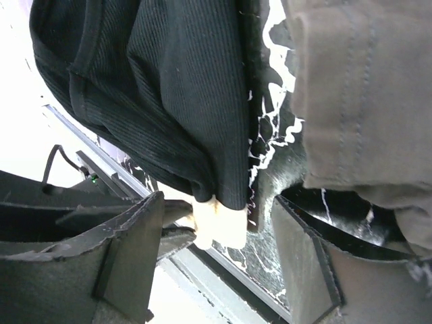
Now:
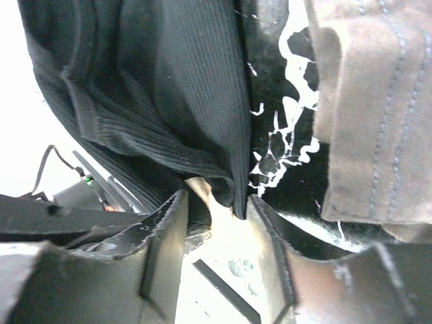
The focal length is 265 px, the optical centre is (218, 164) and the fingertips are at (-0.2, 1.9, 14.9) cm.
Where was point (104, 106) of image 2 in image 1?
[103, 96]
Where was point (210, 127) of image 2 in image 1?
[210, 120]
